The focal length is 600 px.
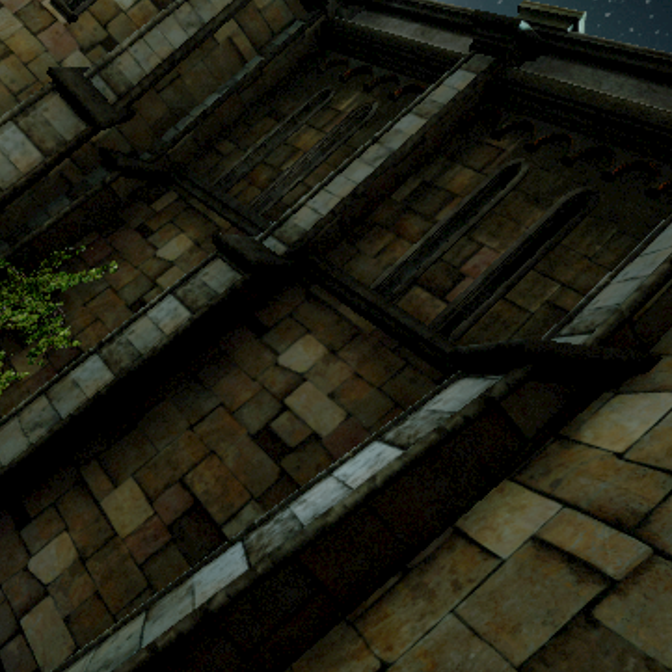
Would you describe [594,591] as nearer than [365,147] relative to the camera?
Yes

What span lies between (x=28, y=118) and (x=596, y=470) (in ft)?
29.3

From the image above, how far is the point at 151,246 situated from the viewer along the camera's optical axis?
350 inches

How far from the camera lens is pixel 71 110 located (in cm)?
902

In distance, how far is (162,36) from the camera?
381 inches

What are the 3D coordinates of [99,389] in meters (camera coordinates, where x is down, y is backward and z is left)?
(0.63, -6.53, 2.68)

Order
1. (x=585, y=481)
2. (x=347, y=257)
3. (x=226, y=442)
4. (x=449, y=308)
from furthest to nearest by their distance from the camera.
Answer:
1. (x=347, y=257)
2. (x=449, y=308)
3. (x=226, y=442)
4. (x=585, y=481)

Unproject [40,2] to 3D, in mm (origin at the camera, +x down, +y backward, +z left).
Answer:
(-5203, -9850, 4725)

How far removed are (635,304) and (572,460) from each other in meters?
1.16

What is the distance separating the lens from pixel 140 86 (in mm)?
9507

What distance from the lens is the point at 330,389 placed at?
6479mm

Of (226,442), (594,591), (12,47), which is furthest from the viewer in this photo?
(12,47)

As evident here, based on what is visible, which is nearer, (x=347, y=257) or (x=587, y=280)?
(x=587, y=280)

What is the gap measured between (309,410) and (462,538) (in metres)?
3.11

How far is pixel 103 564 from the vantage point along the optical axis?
224 inches

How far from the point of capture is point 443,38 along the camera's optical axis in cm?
964

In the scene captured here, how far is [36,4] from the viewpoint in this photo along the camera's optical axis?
984 centimetres

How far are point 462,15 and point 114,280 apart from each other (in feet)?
21.1

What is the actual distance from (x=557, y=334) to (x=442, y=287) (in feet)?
8.57

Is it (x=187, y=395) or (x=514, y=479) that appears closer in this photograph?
(x=514, y=479)

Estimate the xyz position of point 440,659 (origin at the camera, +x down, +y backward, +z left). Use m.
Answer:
(1.58, -2.77, -0.50)

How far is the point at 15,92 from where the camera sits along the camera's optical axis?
936cm

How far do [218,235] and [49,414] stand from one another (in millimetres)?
2913
